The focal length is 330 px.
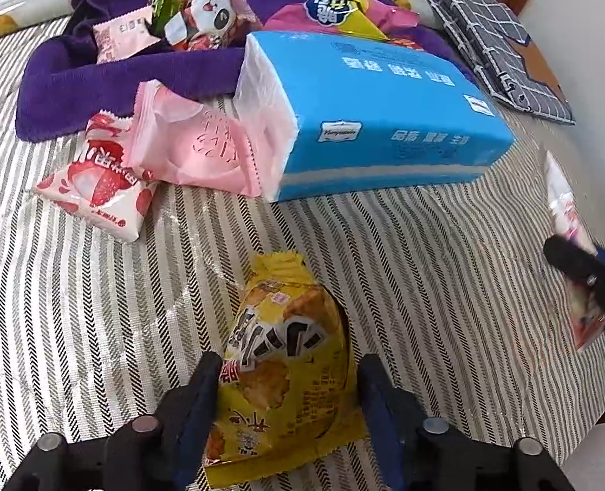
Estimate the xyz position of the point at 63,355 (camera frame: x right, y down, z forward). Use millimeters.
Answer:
(-100, 44, 108)

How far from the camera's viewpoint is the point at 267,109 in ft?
0.489

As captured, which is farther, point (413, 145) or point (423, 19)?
point (423, 19)

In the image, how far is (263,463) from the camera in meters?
0.105

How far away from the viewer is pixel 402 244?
17.8 centimetres

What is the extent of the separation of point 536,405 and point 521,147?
0.868 ft

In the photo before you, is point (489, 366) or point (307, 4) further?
point (307, 4)

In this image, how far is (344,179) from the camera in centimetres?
17.1

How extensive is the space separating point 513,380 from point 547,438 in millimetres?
56

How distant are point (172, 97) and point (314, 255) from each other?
0.101 m

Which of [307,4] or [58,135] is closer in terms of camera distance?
[58,135]

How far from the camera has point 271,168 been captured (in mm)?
156

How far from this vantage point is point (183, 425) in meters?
0.072

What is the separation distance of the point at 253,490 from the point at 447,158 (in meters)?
0.197

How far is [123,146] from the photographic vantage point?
140 mm

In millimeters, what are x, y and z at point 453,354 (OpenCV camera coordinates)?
(80, 55, 156)

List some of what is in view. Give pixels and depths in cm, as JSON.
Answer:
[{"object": "strawberry packet", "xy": [100, 183], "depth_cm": 13.2}, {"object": "blue tissue pack", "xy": [382, 113], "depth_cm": 13.9}, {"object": "yellow snack packet", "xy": [284, 334], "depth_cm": 9.2}, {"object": "purple towel", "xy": [110, 80], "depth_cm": 15.2}, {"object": "pink packet", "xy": [197, 145], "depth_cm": 14.5}]

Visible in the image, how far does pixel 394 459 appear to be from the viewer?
0.068m
